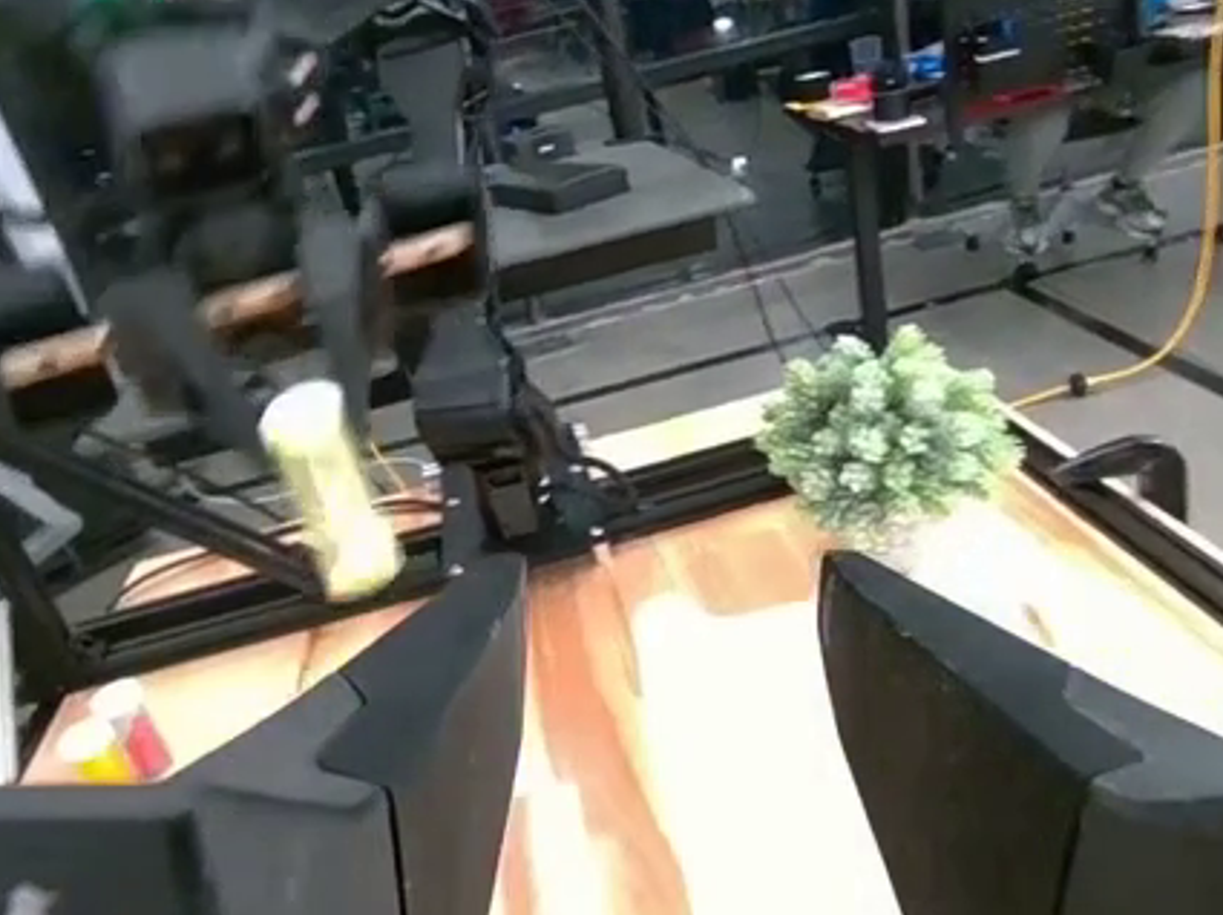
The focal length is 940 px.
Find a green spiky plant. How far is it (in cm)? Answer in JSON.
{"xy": [887, 444], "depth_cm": 54.0}
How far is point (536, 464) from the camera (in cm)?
68.6
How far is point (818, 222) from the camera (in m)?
3.70
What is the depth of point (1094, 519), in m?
0.59
